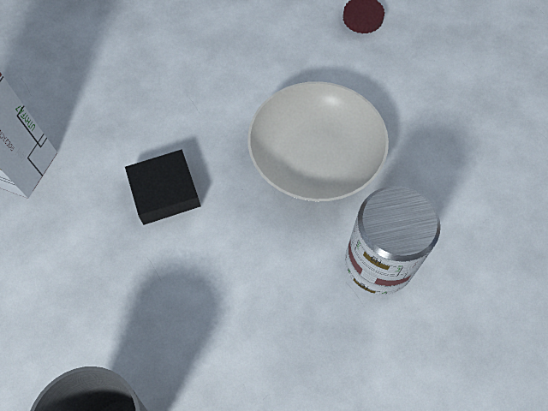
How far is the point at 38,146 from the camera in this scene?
1.990ft

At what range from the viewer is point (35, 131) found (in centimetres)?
59.3

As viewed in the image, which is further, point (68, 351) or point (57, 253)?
point (57, 253)

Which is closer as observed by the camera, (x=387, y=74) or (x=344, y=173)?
(x=344, y=173)

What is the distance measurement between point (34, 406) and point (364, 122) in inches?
17.41

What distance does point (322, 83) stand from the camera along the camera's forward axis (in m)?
0.64

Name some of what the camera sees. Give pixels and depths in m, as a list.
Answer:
- box (162, 187): 0.598 m
- cap (363, 15): 0.719 m

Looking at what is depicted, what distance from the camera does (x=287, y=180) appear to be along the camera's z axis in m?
0.62

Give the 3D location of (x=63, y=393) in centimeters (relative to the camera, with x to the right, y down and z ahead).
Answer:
(-17.3, 15.5, 44.9)

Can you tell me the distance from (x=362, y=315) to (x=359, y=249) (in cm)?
9.1

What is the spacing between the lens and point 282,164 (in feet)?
2.08

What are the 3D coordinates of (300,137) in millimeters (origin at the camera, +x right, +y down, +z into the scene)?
(32, -81, 649)

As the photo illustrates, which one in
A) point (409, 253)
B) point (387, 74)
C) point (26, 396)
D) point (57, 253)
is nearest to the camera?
point (409, 253)

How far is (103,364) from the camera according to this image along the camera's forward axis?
0.54m

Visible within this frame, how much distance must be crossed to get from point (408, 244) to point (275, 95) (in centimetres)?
25.7

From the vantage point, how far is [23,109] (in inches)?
22.14

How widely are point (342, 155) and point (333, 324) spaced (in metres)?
0.20

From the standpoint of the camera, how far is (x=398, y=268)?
19.29 inches
